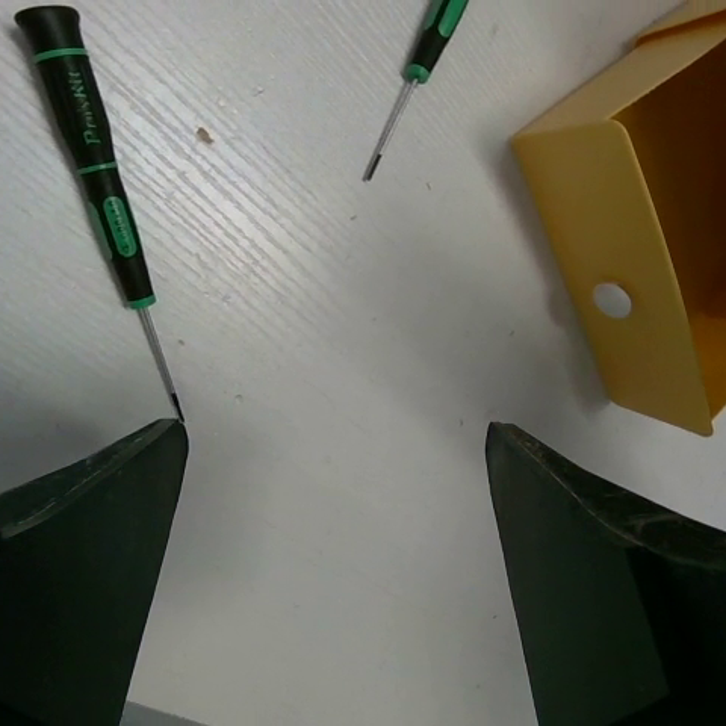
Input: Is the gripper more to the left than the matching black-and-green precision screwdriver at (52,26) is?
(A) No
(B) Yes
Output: A
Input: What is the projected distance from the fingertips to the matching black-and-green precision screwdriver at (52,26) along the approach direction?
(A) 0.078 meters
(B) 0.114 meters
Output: B
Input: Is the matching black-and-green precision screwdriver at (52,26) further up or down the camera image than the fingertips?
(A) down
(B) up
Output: B
